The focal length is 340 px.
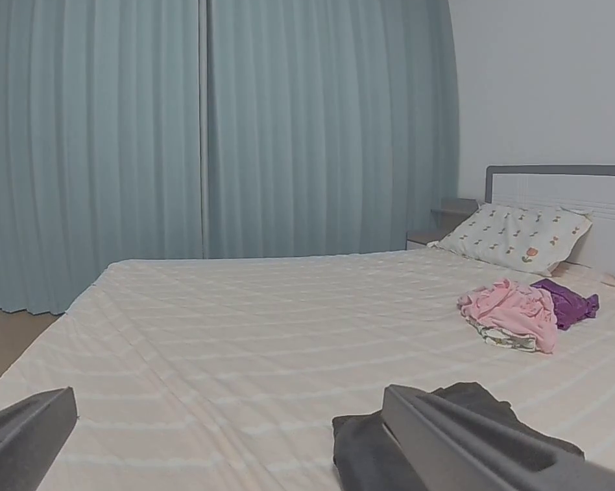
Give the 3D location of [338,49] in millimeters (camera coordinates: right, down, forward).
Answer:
(223, -1135, 1820)

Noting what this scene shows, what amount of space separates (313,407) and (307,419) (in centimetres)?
3.3

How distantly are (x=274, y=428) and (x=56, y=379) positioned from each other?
40.2 centimetres

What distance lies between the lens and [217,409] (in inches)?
19.57

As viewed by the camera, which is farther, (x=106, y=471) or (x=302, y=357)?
(x=302, y=357)

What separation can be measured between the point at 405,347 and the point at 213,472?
1.682 ft

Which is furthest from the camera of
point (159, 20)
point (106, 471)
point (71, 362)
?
point (159, 20)

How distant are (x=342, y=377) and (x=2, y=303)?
2.093 m

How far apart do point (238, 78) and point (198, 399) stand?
66.25 inches

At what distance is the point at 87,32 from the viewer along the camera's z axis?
1.390 m

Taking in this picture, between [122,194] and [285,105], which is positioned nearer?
[122,194]

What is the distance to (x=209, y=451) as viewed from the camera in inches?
15.79

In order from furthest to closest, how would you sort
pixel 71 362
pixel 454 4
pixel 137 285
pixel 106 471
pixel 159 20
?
pixel 454 4 → pixel 159 20 → pixel 137 285 → pixel 71 362 → pixel 106 471

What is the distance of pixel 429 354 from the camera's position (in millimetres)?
726

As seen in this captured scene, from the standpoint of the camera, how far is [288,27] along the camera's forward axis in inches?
67.81

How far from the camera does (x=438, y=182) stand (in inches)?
87.45

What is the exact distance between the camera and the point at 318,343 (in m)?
0.765

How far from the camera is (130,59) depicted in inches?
59.08

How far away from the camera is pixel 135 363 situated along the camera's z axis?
0.588 meters

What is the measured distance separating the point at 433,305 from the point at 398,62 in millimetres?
1605

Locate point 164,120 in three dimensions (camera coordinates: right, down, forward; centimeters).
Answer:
(-74.7, -68.1, 162.1)

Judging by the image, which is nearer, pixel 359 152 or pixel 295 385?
pixel 295 385

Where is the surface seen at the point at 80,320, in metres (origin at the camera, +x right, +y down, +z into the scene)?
(-0.574, 0.206, 0.730)
